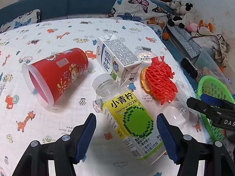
Operator: Find which of the red cup at (56,75) and the blue sofa at (65,5) lies farther from the camera.
Robot: The blue sofa sits farther back.
Operator: Planning a pinch grasp: is the milk carton at (116,57) narrower than the 0.034 m finger gap? True or false?
Robot: False
Operator: Depth-wise, which is further back, the milk carton at (116,57) or the small sealed cup at (144,55)?
Robot: The farther one is the small sealed cup.
Operator: What's the distance to the yellow-green juice bottle at (131,125) from the camera position? Report lengths in metres.
Robot: About 0.153 m from the camera.
